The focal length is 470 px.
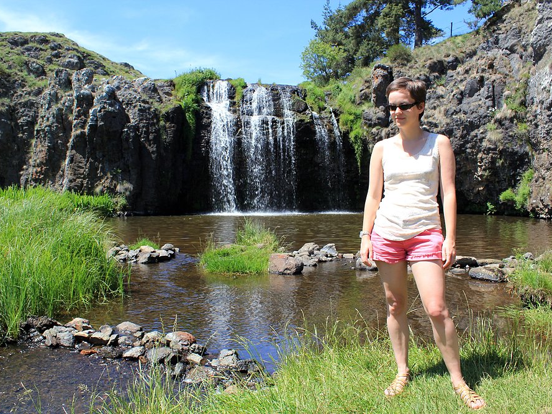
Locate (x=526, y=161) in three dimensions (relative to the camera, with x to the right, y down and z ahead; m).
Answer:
(11.62, -2.13, 22.07)

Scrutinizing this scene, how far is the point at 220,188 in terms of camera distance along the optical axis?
87.8ft

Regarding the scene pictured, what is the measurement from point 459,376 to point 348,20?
43.2 metres

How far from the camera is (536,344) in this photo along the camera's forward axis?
14.0 ft

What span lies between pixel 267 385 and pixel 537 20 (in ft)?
77.4

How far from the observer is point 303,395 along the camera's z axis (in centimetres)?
307

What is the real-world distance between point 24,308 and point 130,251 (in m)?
5.22

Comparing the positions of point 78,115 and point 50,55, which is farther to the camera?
point 50,55

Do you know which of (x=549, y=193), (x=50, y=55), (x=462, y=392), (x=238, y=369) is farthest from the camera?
(x=50, y=55)

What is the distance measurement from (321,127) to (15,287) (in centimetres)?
2285

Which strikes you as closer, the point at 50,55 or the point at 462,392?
the point at 462,392

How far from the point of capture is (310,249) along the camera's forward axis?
10952 millimetres

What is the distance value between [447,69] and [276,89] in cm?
971

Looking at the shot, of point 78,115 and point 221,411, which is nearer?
point 221,411

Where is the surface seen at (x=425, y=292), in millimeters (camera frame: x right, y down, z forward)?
(962, 551, 3059)

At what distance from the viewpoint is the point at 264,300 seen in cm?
708

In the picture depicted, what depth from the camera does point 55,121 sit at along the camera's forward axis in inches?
996

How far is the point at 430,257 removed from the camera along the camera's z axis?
3079 millimetres

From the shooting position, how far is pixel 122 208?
24776mm

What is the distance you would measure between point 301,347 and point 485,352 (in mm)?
1496

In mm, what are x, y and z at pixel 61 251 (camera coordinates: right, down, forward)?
(-3102, 636, 6821)

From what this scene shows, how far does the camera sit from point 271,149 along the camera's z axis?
26343 mm

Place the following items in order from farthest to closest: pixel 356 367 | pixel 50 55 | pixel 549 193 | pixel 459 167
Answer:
pixel 50 55 → pixel 459 167 → pixel 549 193 → pixel 356 367
